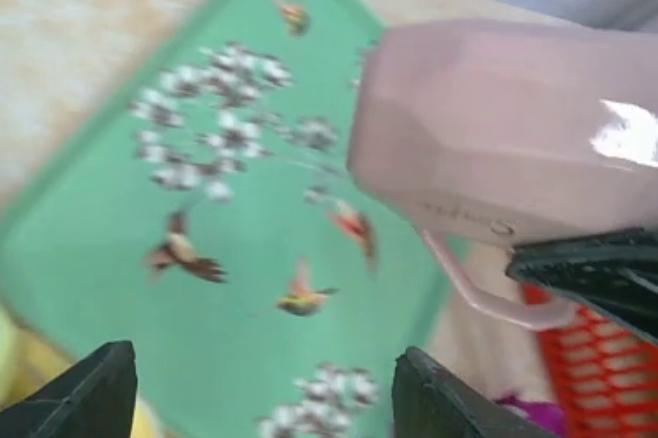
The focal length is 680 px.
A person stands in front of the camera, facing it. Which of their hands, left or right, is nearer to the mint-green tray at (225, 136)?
right
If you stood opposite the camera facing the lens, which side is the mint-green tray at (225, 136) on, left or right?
right
